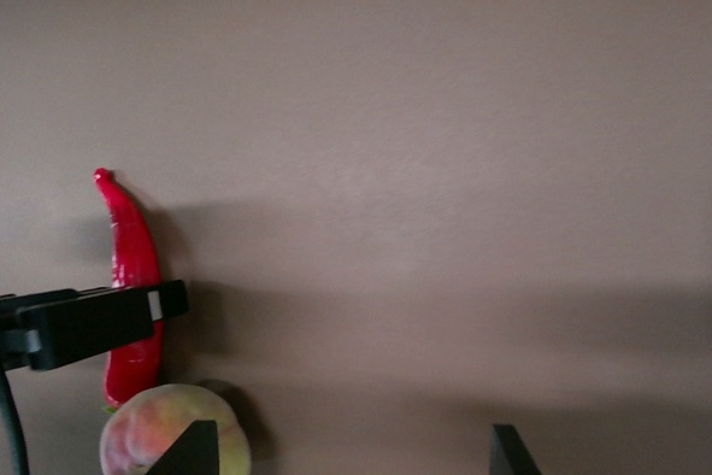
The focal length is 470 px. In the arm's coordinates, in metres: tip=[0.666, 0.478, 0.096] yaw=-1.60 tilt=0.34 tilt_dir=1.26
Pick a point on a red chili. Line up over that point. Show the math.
Red chili: at (135, 362)
Where the gripper would land: (427, 366)
Error right in the picture ~ -0.189 m
Error up in the picture ~ -0.005 m
Picture right, in the arm's axes = (cos(yaw), sin(yaw)) = (cos(-1.60), sin(-1.60)) = (-0.029, -1.000)
Picture up, in the arm's axes = (-sin(yaw), cos(yaw)) = (1.000, -0.029)
Move = error right * picture right + error up * picture up = -0.189 * (-0.029, -1.000) + (-0.005) * (1.000, -0.029) = (0.000, 0.189) m
New position = tip + move = (0.666, 0.478) + (0.000, 0.189) = (0.666, 0.667) m
Distance to move = sqrt(0.000**2 + 0.189**2) = 0.189 m
Lined up already (within 0.02 m)? 0.189 >= 0.02, so no
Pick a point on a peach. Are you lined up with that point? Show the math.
Peach: at (153, 418)
Where the gripper would land: (427, 366)
Error right in the picture ~ -0.137 m
Error up in the picture ~ -0.024 m
Picture right, in the arm's axes = (cos(yaw), sin(yaw)) = (cos(-1.60), sin(-1.60)) = (-0.029, -1.000)
Picture up, in the arm's axes = (-sin(yaw), cos(yaw)) = (1.000, -0.029)
Move = error right * picture right + error up * picture up = -0.137 * (-0.029, -1.000) + (-0.024) * (1.000, -0.029) = (-0.020, 0.138) m
New position = tip + move = (0.666, 0.478) + (-0.020, 0.138) = (0.646, 0.616) m
Distance to move = sqrt((-0.020)**2 + 0.138**2) = 0.139 m
Lined up (within 0.02 m)? 0.139 >= 0.02, so no
